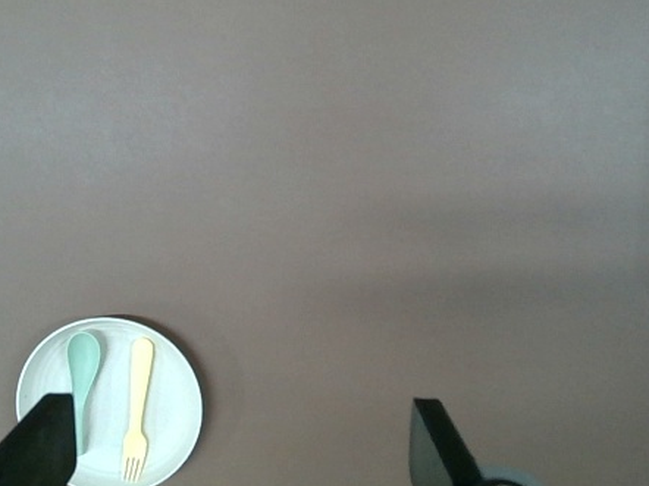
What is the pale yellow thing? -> It is a fork.
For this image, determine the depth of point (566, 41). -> 0.602 m
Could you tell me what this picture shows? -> A white plate holding a pale green spoon and a pale yellow fork sits on a plain brownish-grey surface, with dark gripper fingers at the bottom edge.
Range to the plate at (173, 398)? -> 0.618 m
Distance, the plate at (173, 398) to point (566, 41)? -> 0.564 m
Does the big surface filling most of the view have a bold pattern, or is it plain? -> It is plain, with no bold pattern on its brownish-grey surface.
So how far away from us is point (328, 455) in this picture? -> 0.645 m
